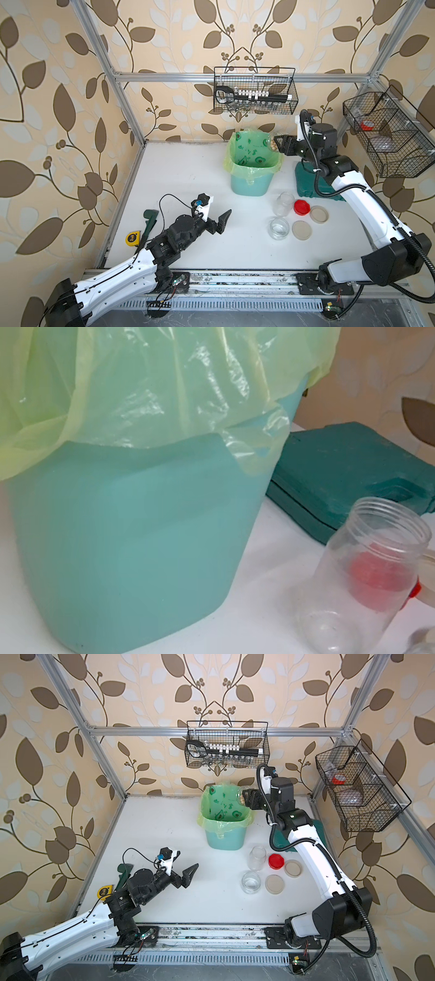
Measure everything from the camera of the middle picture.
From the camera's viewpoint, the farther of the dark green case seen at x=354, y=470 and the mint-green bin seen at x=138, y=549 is the dark green case.
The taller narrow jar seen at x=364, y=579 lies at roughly 33 cm from the camera.
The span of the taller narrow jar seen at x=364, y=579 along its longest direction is 14 cm.
